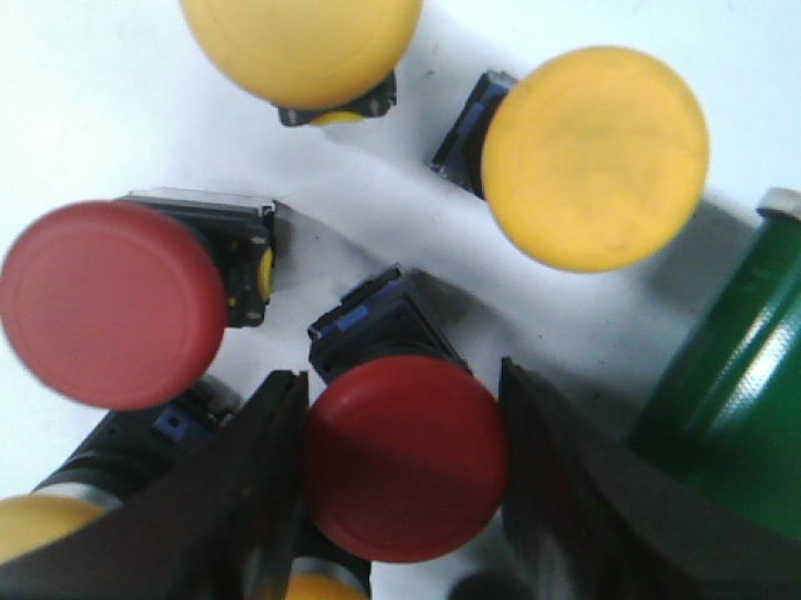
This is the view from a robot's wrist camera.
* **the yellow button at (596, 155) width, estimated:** 4 centimetres
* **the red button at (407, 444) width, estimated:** 4 centimetres
